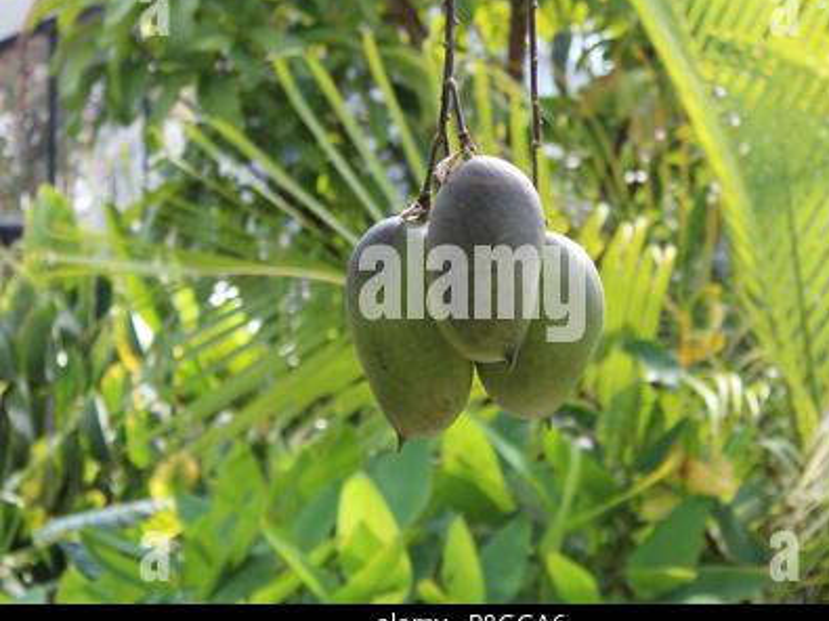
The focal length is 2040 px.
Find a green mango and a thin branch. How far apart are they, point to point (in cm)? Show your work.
Green mango: pixel (404, 338), depth ≈ 99.9 cm
Thin branch: pixel (460, 120), depth ≈ 100.6 cm
Gap across the image ≈ 11.1 cm
Depth gap = 100.6 - 99.9 = 0.7 cm
Distance = sqrt(gap across the image^2 + depth gap^2) = sqrt(11.1^2 + 0.7^2) = 11.1 cm
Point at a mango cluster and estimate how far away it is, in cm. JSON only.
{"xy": [466, 338], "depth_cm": 96.8}
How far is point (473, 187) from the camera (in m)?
0.975
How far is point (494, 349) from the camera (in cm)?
97.1
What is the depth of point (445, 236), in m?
0.966
